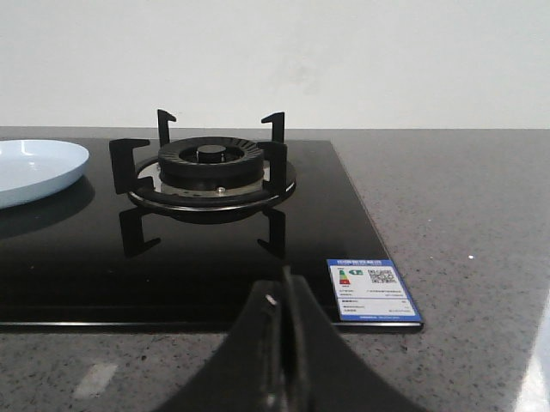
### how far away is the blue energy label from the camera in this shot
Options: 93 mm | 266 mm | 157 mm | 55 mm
266 mm

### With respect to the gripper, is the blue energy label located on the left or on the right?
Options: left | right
right

